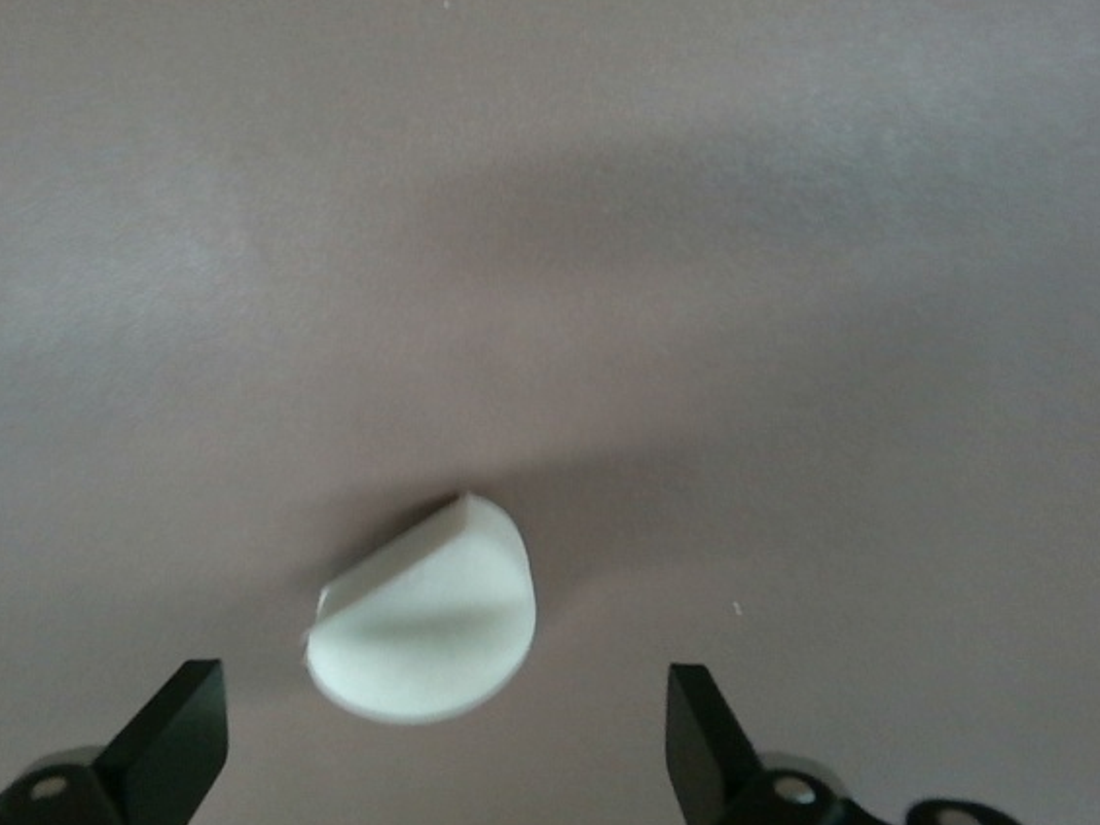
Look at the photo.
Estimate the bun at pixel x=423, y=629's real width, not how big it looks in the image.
About 2.6 in across.
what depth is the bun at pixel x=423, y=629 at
Estimated at 8.0 in.
